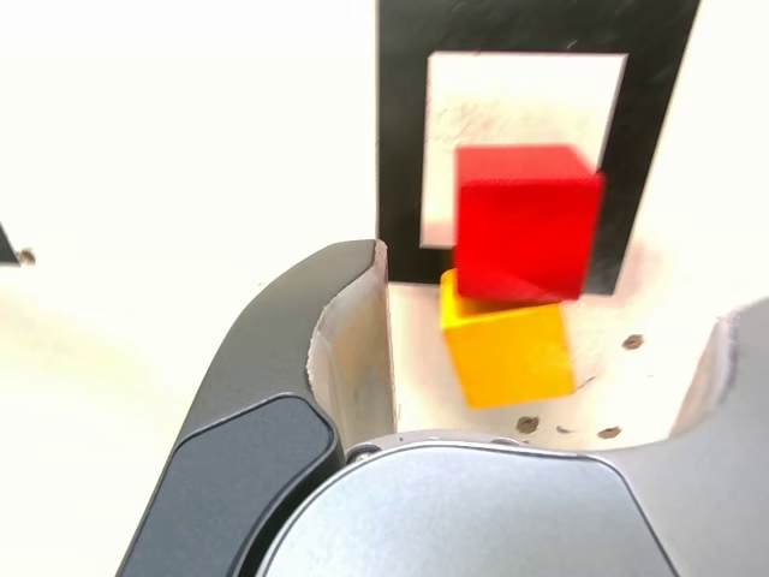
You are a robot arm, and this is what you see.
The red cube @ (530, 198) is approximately 1.6 inches in width.
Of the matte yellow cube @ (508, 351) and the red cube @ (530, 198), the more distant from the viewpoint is the matte yellow cube.
